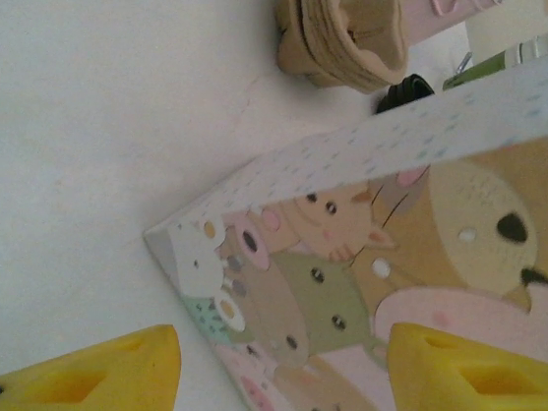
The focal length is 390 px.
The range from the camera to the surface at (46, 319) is 0.172 metres.
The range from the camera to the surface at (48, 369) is 0.071 metres.
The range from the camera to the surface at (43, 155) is 0.182 metres.
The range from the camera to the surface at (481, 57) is 0.740 metres.
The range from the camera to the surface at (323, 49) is 0.262 metres.
